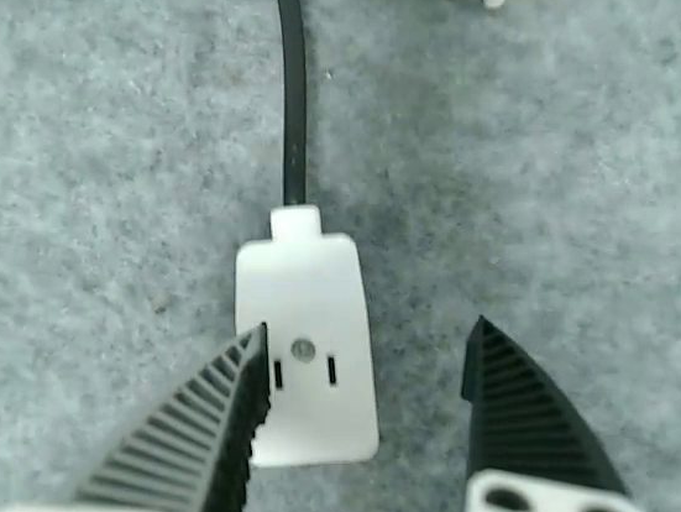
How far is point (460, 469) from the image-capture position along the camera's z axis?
6.12 inches

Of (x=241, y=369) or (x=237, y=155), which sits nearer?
(x=241, y=369)

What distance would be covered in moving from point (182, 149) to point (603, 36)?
0.12 metres

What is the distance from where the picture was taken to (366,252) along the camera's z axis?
0.15m

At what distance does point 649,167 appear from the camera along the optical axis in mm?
161

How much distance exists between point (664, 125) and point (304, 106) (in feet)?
0.34

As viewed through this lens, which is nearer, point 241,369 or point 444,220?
point 241,369

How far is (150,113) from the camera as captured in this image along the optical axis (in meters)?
0.15

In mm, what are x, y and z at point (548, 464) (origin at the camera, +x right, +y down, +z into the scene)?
(30, 30, 82)

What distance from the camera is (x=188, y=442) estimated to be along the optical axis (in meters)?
0.09

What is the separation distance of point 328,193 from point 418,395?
0.06 m

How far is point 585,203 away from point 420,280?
0.169 feet

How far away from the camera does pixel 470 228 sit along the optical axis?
0.517 feet

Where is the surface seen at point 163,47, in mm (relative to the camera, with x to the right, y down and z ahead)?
(-50, -59, 156)

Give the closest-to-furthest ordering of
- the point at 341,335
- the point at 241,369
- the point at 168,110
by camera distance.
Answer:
the point at 241,369, the point at 341,335, the point at 168,110

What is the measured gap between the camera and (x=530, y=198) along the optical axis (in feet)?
0.52

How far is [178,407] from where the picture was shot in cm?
9.6

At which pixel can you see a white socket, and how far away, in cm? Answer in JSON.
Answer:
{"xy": [307, 355], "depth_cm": 13.3}
